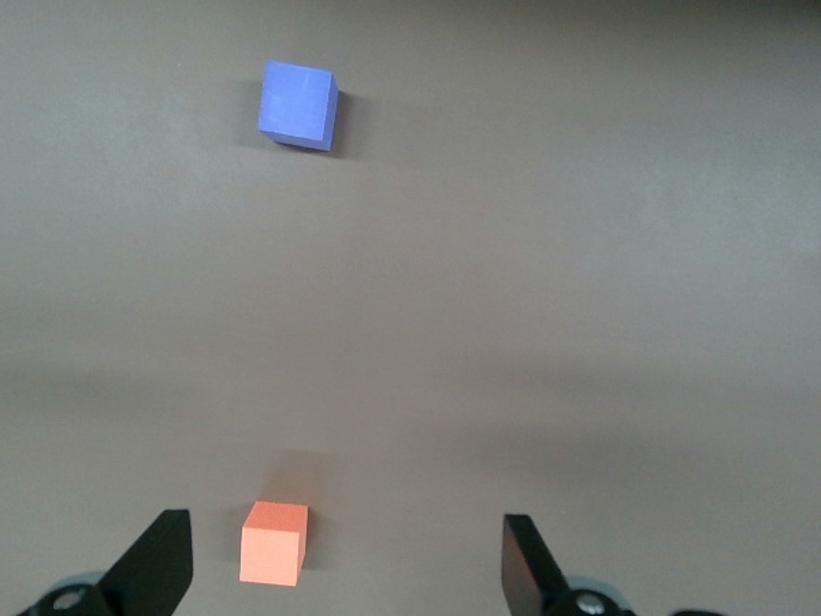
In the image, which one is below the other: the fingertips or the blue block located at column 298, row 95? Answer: the fingertips
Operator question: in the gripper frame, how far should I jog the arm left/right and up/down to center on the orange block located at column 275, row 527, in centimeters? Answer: 10.3 left / 19.3 down
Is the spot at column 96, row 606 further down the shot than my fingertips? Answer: yes
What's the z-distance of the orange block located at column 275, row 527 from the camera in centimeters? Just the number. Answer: 55.7
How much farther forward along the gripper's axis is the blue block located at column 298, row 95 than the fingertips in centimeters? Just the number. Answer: 33.5
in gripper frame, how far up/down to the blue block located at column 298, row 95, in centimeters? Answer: 23.2 up
